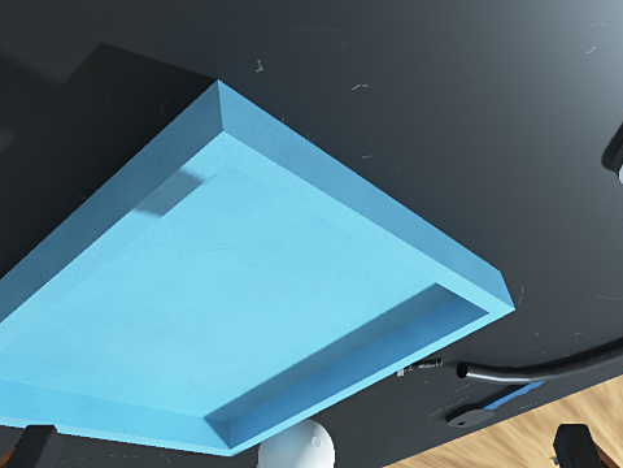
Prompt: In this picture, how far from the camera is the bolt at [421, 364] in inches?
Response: 8.9

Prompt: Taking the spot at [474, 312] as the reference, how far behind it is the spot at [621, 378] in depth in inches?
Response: 4.3

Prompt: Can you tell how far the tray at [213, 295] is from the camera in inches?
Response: 6.5

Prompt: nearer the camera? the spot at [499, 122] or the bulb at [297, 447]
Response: spot at [499, 122]

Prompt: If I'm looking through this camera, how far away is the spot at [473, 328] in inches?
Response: 7.2

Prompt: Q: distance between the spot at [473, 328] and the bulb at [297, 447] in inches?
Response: 3.5

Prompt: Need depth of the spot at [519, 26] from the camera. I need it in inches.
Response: 4.5

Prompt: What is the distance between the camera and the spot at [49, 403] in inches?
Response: 7.5

